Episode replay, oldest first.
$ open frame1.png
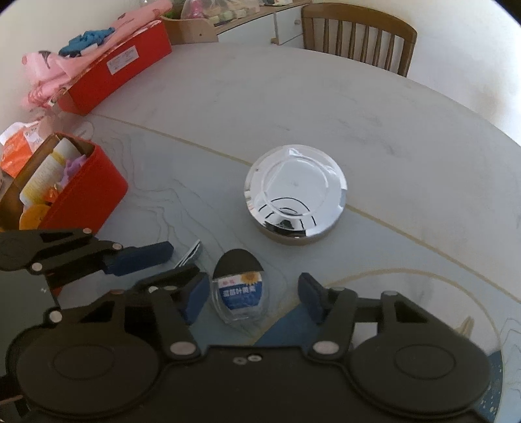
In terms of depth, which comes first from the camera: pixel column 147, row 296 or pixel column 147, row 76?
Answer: Pixel column 147, row 296 is the nearer one.
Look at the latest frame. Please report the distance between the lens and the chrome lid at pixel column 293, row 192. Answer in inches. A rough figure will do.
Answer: Around 7 inches.
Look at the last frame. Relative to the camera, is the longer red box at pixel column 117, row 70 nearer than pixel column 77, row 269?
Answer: No
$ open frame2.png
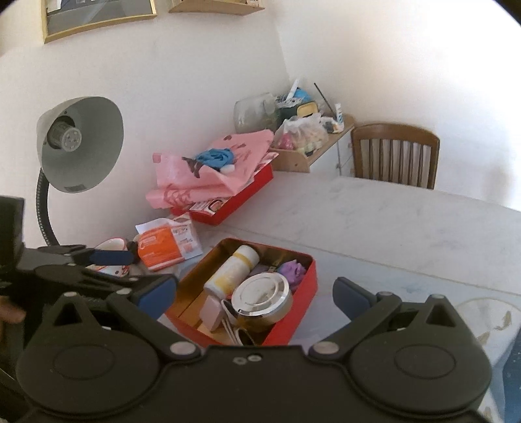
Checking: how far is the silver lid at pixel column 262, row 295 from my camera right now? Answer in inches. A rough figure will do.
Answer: Around 11 inches.
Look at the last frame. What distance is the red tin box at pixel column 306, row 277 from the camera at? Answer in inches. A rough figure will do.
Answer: About 13 inches from the camera.
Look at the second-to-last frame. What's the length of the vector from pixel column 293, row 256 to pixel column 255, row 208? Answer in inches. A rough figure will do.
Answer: Estimated: 2 inches.
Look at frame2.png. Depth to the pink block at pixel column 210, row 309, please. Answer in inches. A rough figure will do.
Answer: Approximately 14 inches.
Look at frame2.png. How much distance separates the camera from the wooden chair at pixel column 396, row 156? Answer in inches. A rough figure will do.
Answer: Its depth is about 40 inches.
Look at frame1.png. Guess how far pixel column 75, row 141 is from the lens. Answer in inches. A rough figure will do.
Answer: About 9 inches.
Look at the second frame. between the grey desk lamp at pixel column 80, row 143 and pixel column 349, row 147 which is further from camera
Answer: I'd go with pixel column 349, row 147.
